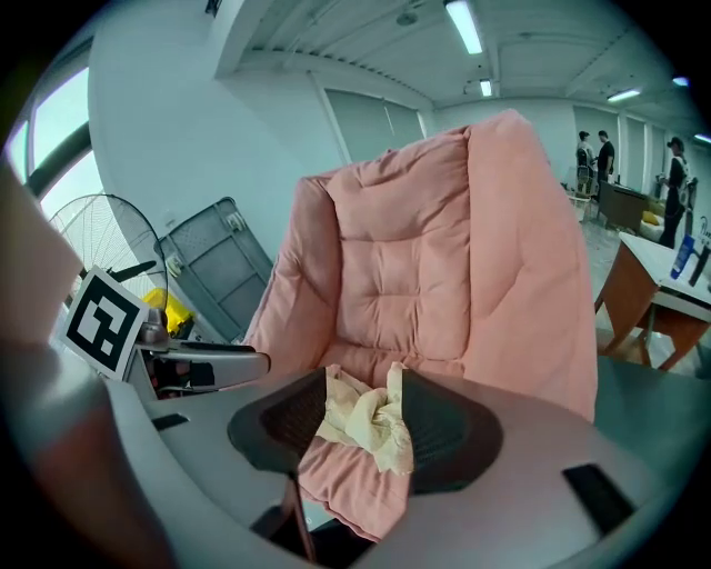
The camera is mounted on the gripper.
Q: From where this photo was taken, how far away is pixel (208, 301)?
A. 411 mm B. 644 mm C. 1009 mm D. 1580 mm
A: C
Q: Which one is deeper in the image, pixel (219, 366) or pixel (324, 231)?
A. pixel (219, 366) B. pixel (324, 231)
A: B
Q: Say the depth of pixel (401, 358).
A. 411 mm B. 199 mm
A: A
